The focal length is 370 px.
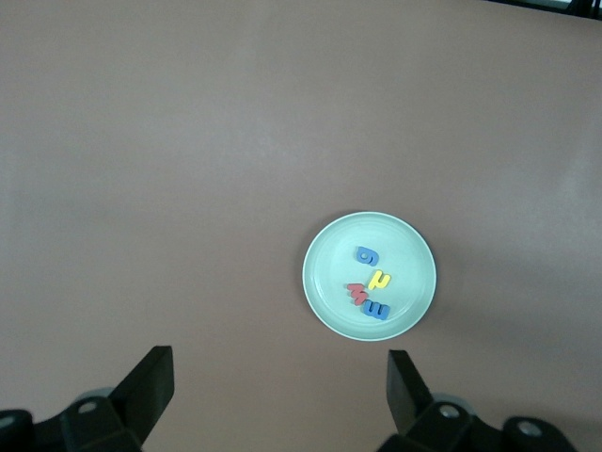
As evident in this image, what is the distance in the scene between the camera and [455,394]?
57.6 cm

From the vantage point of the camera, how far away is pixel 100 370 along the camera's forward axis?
0.65 m

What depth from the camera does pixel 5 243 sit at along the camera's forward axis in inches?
25.72

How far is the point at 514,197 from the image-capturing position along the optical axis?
1.765 feet

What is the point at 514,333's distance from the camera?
1.824 ft

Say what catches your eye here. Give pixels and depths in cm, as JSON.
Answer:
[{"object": "green plate", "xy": [330, 267], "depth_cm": 57.9}]

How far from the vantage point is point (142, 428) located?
0.401 feet

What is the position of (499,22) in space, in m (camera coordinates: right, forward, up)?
(0.282, 0.519, 0.299)

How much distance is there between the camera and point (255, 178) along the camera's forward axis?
585mm

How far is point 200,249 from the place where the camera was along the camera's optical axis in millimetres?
608

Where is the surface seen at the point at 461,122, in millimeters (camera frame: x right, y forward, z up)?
(234, 538, 159)

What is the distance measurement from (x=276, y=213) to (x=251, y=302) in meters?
0.15

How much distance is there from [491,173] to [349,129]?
0.22 m

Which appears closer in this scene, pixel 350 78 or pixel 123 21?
pixel 350 78

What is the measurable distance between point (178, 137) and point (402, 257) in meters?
0.41

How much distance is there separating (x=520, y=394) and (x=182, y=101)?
709mm
